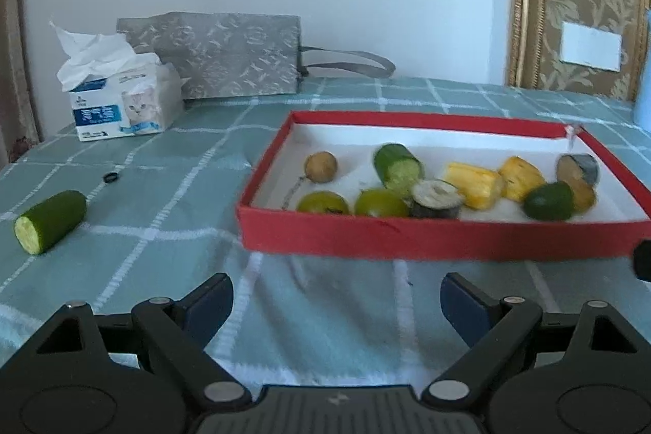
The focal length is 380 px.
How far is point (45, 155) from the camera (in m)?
0.38
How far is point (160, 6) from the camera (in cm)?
75.9
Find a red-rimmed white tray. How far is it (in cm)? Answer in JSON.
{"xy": [621, 226], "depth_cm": 21.0}
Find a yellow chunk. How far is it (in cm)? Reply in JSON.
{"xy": [482, 186], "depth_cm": 27.4}
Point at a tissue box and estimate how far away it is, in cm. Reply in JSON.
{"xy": [140, 101], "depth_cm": 40.5}
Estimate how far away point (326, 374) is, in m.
0.16
